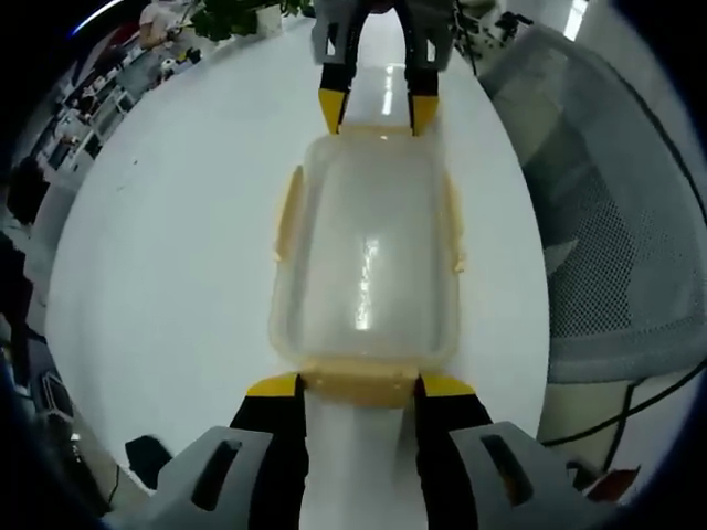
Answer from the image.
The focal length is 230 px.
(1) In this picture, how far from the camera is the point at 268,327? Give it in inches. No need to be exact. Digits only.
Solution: 6
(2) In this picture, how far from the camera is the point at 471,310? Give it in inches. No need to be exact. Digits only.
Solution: 6
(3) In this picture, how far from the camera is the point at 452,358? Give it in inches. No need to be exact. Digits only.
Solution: 6
